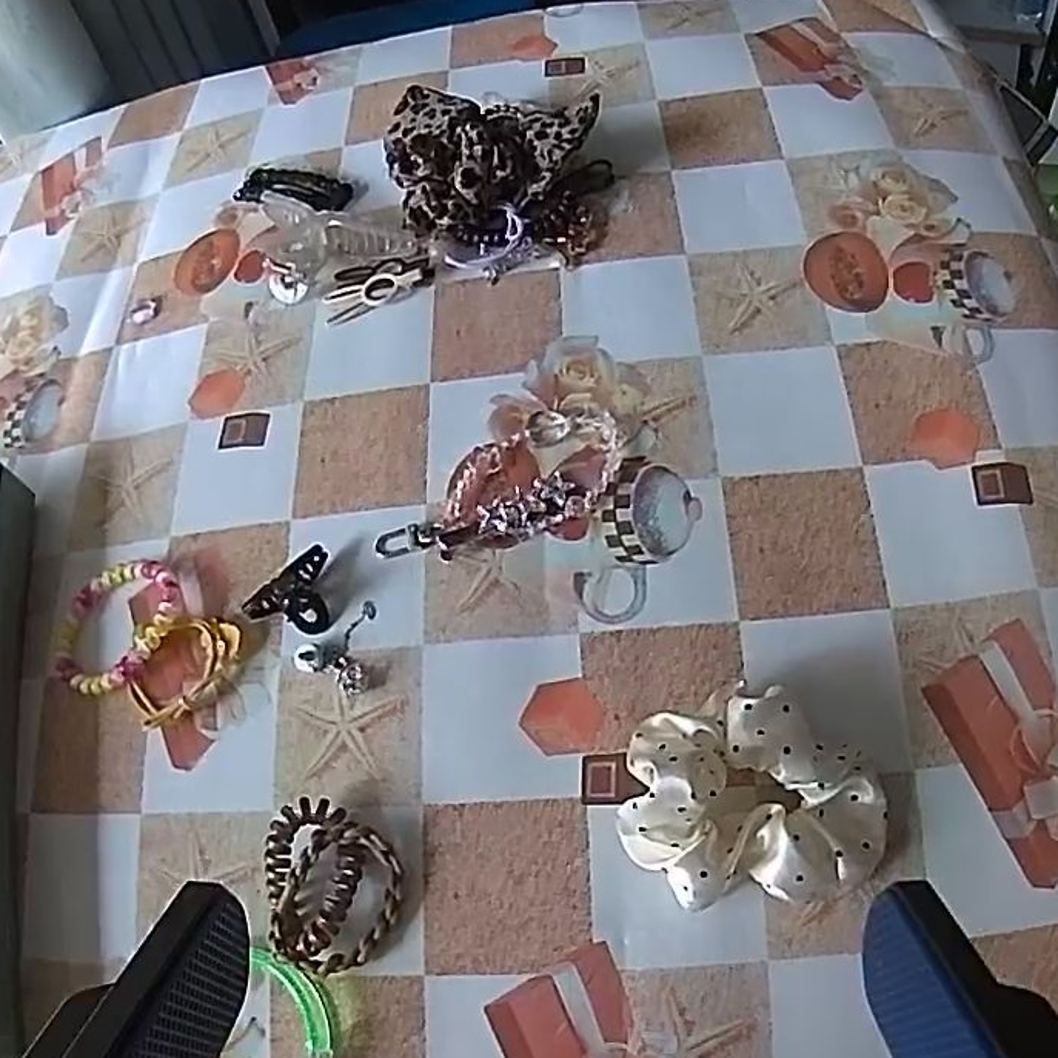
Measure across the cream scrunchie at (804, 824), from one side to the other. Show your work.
True size ~ 7.1 cm
Opposite edges: (743, 682), (756, 882)
Apparent size = sqrt((756 - 743)**2 + (882 - 682)**2) = 200 px
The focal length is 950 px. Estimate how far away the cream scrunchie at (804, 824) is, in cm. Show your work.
Depth = focal length * true size / apparent size = 950 * 7.1 / 200 = 33.7 cm
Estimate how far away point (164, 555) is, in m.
0.42
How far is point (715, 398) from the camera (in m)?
0.41
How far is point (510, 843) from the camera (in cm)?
35.7
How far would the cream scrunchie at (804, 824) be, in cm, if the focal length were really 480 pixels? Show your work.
Depth = focal length * true size / apparent size = 480 * 7.1 / 200 = 17.0 cm
